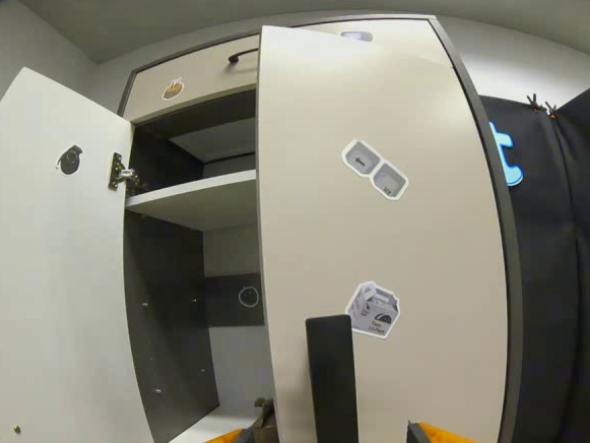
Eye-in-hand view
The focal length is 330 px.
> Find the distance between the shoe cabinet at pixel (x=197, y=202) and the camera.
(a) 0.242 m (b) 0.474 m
b
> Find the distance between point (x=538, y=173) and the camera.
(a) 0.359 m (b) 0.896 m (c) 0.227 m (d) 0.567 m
b
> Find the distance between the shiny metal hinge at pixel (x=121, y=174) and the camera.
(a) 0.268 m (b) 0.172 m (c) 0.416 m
c
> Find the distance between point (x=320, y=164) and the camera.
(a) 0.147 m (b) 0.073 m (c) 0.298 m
c
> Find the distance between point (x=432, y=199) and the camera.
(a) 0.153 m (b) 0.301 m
b
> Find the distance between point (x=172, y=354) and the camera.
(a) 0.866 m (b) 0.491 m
b
